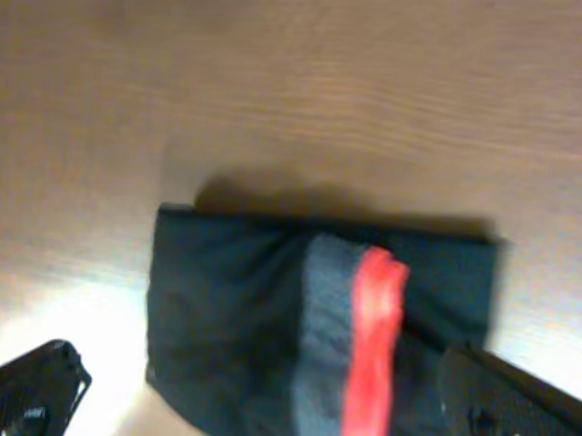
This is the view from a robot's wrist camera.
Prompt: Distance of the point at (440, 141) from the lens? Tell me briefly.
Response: From the viewpoint of this photo, the point at (440, 141) is 0.265 meters away.

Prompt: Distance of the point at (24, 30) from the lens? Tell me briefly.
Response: From the viewpoint of this photo, the point at (24, 30) is 0.330 meters away.

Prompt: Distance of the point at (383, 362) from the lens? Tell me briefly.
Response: From the viewpoint of this photo, the point at (383, 362) is 0.245 meters away.

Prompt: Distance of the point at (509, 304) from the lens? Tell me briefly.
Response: From the viewpoint of this photo, the point at (509, 304) is 0.270 meters away.

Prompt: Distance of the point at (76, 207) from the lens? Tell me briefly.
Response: From the viewpoint of this photo, the point at (76, 207) is 0.342 meters away.

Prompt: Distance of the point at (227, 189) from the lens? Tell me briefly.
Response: From the viewpoint of this photo, the point at (227, 189) is 0.305 meters away.

